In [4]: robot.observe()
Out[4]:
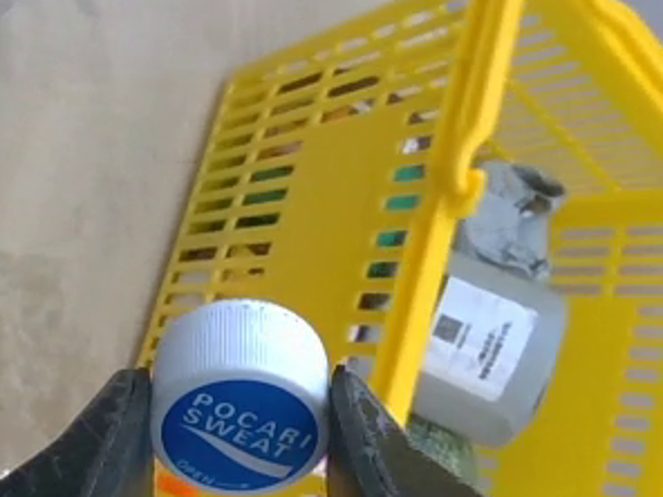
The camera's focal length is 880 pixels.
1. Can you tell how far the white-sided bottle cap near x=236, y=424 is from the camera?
about 133 mm
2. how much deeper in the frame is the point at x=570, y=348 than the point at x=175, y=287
about 117 mm
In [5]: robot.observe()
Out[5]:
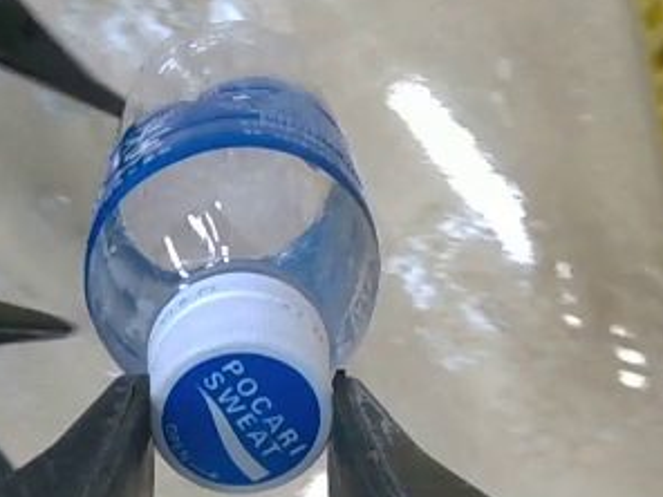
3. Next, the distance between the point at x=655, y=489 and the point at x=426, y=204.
about 176 mm
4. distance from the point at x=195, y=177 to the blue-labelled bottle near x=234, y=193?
about 8 mm
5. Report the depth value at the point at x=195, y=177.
about 168 mm
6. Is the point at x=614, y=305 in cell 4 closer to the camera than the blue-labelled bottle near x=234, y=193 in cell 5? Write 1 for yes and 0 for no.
0
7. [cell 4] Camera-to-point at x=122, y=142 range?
about 540 mm
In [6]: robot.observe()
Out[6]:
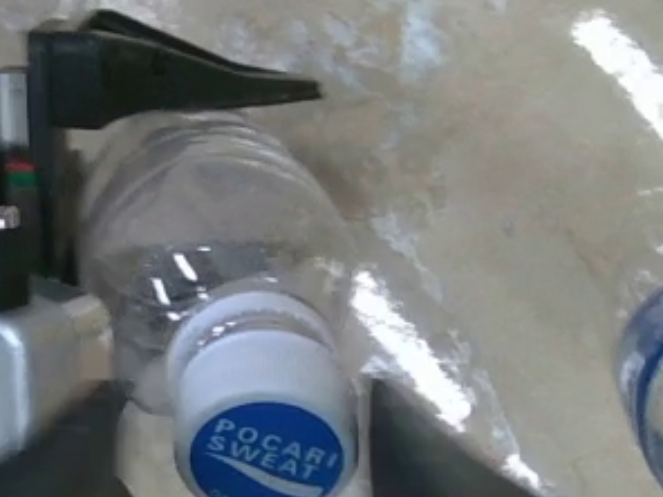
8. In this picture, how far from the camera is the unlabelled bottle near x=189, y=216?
about 182 mm
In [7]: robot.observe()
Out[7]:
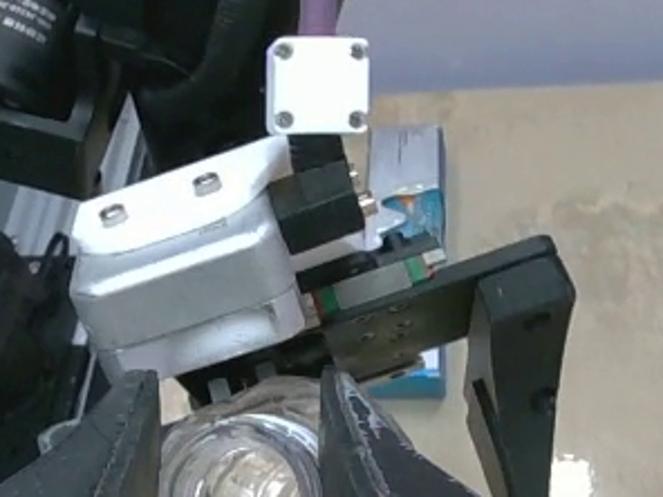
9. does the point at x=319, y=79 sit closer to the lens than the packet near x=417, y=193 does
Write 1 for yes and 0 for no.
1
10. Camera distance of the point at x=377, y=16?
about 658 mm
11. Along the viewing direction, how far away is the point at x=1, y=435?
about 551 mm
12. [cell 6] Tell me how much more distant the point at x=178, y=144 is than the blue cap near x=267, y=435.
about 69 mm
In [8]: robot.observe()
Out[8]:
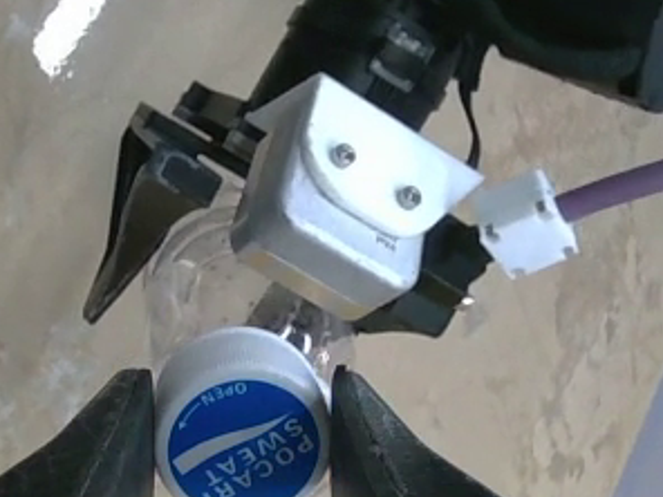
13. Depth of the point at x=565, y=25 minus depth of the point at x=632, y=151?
about -527 mm
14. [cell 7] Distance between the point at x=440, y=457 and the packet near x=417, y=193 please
about 170 mm
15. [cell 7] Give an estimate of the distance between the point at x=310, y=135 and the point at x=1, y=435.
about 458 mm
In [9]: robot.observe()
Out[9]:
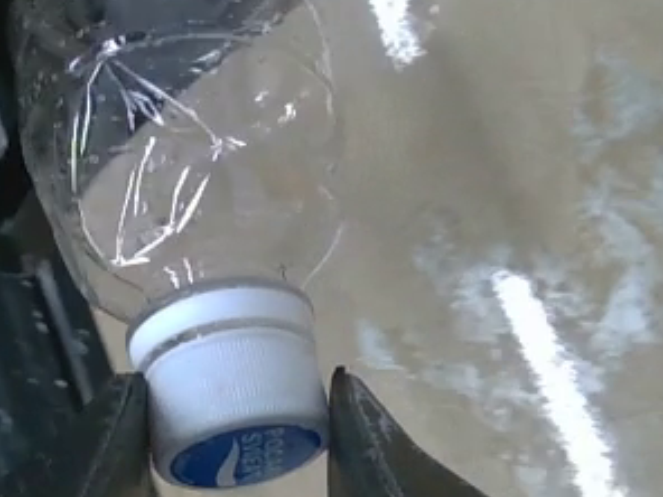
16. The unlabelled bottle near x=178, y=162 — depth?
about 164 mm
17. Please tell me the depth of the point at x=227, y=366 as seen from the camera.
about 135 mm
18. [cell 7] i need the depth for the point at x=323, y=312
about 218 mm
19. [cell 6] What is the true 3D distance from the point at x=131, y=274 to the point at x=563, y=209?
about 222 mm
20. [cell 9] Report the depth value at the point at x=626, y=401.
about 328 mm
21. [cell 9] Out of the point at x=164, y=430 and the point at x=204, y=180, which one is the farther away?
the point at x=204, y=180
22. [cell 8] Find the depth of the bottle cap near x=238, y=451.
about 134 mm
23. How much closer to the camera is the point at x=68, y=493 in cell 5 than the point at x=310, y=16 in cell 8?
200 mm
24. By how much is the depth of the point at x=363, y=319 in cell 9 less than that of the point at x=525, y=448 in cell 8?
343 mm
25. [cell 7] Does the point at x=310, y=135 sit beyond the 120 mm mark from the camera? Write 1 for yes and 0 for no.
1
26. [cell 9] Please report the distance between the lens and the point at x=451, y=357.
about 357 mm
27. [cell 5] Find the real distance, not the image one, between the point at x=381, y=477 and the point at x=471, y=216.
about 348 mm
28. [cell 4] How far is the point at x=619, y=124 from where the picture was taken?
about 578 mm
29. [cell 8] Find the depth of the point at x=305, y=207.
about 203 mm
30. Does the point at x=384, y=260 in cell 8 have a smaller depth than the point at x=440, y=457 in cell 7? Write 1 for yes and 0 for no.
1
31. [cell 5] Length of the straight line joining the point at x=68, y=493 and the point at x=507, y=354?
about 367 mm
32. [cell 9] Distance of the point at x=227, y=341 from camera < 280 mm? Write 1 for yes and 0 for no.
1
